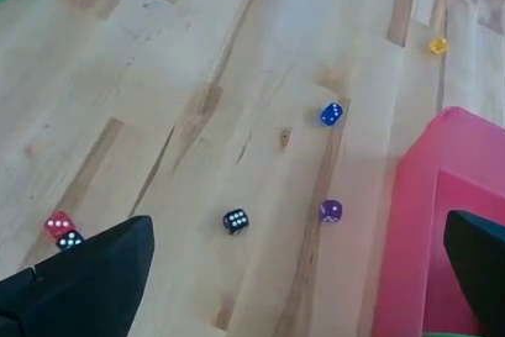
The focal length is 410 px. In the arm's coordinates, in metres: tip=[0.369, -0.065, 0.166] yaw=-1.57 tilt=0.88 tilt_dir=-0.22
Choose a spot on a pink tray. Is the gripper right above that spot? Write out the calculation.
Pink tray: at (458, 195)
Where the gripper would land: (214, 322)
Offset right in the image: about 0.211 m
Offset up in the image: about 0.117 m
Image right, in the arm's axes = (cos(yaw), sin(yaw)) = (cos(-1.57), sin(-1.57)) = (0.001, -1.000)
Image up, in the arm's axes = (-sin(yaw), cos(yaw)) = (1.000, 0.001)
Move = offset right * image right + offset up * image up = 0.211 * (0.001, -1.000) + 0.117 * (1.000, 0.001) = (0.117, -0.211) m
Target = tip + move = (0.369, -0.065) + (0.117, -0.211) = (0.486, -0.276) m
Length of the move = sqrt(0.117^2 + (-0.211)^2) = 0.241 m
Lined up (within 0.02 m)? 0.241 >= 0.02, so no
